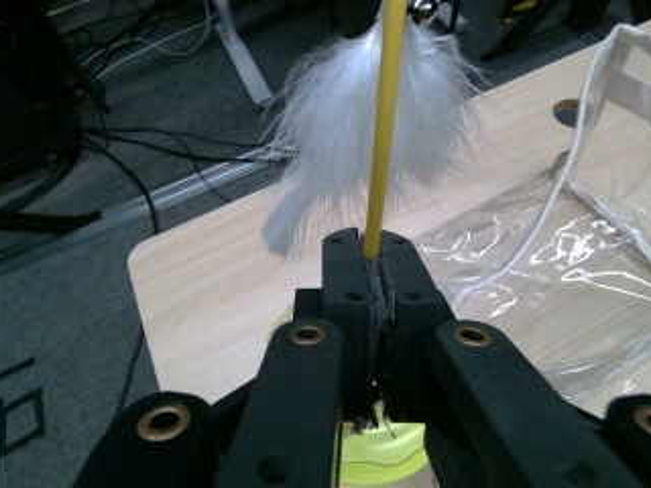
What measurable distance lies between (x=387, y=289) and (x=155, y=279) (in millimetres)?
436

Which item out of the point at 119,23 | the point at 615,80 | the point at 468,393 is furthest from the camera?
the point at 119,23

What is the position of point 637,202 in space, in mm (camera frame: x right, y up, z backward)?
(325, 43, -456)

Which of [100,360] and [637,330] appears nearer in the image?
[637,330]

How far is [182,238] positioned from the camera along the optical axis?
1.649 feet

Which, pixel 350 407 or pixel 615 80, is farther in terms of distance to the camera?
pixel 615 80

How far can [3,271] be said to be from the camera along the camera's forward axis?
129.0 cm

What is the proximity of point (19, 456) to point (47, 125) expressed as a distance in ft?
3.106

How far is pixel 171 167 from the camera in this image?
1422 millimetres

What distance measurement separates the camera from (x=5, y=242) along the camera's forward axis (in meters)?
1.339

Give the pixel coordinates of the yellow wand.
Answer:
(383,131)

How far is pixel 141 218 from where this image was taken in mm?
1328

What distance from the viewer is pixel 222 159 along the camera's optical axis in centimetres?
141.5

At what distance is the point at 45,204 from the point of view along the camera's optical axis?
4.630 feet

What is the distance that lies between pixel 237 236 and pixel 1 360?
104.3 centimetres

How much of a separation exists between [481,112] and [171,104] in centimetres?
130.6

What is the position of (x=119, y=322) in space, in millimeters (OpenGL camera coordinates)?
(-546, -207, -1164)

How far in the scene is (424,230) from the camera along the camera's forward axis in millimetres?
472
